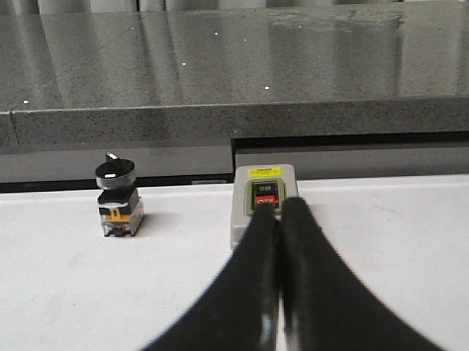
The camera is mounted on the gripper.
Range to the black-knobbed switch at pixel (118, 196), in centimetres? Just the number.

44.2

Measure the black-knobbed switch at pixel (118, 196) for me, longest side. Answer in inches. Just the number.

3.1

